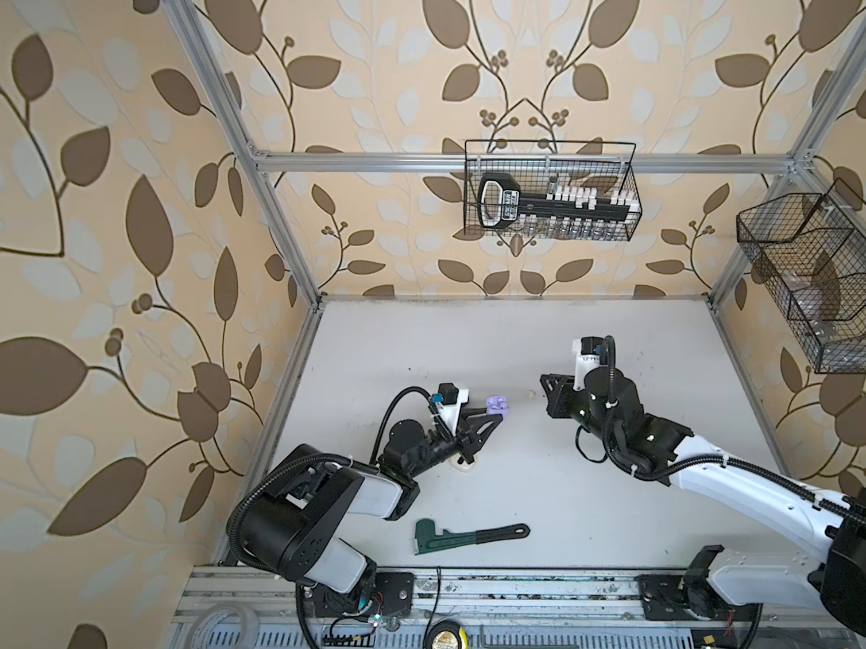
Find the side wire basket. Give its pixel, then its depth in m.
(822, 269), 0.827 m
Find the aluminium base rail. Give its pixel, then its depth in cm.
(488, 613), 73.9 cm
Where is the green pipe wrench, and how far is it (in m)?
(425, 540), 0.800 m
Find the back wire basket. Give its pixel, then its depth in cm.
(546, 191), 82.6 cm
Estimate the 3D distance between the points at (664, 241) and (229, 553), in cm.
120.8
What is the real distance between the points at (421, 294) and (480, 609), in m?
0.819
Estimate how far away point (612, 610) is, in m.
0.741
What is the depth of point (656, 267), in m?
1.179
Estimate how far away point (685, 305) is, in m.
1.222
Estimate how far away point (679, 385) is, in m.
1.040
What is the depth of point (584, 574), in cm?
77.9
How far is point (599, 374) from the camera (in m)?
0.611
